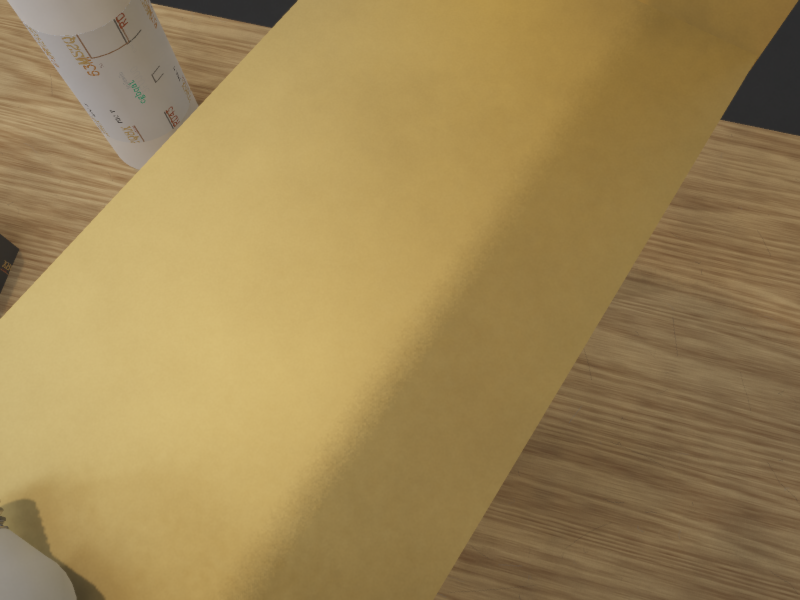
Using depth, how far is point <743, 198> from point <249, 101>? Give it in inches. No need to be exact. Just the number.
17

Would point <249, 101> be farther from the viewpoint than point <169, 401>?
Yes.

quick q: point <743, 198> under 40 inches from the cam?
Yes.

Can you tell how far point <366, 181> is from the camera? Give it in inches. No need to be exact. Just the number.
9

